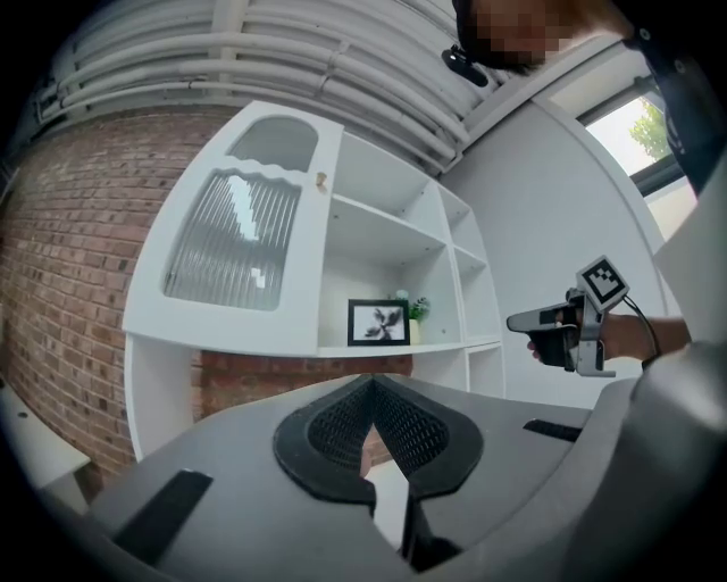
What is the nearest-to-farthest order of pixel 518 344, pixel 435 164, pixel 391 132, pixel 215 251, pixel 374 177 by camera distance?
pixel 215 251 < pixel 374 177 < pixel 518 344 < pixel 391 132 < pixel 435 164

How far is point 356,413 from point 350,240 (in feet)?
1.563

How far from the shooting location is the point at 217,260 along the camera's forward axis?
0.208m

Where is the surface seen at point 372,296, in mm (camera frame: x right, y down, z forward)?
(17, 24, 610)

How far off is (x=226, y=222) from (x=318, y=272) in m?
0.179

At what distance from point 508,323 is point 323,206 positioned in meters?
0.393

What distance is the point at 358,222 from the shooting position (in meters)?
0.429

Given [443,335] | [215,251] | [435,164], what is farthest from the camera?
[435,164]

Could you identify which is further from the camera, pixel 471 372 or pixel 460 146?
pixel 460 146

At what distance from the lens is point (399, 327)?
0.415 metres

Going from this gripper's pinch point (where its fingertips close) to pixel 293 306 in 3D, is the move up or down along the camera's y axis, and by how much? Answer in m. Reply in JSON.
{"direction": "up", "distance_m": 0.029}

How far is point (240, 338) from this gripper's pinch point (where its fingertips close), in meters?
0.199

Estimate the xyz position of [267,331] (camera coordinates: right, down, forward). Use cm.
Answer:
(-13.9, 5.8, 21.6)

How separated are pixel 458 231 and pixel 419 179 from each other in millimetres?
351

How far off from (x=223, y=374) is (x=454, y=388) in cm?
68.3

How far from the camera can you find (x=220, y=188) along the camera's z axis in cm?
22.7

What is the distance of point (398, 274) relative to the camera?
27.30 inches

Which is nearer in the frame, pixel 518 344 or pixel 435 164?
pixel 518 344

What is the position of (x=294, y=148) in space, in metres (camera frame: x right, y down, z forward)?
(-0.171, -0.334, 0.321)

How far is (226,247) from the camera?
21.9 cm

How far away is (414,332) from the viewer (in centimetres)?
51.7

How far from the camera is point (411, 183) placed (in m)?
0.642

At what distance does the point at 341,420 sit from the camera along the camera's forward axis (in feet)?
0.241

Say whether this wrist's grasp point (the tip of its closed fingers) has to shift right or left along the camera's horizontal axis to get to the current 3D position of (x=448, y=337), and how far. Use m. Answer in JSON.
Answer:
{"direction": "right", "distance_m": 0.233}

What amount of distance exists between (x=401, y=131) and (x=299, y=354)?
1.403m

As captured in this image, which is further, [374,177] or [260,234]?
[374,177]

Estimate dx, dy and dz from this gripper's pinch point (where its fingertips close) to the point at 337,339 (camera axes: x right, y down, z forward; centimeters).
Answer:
(-9.8, 10.0, 40.3)
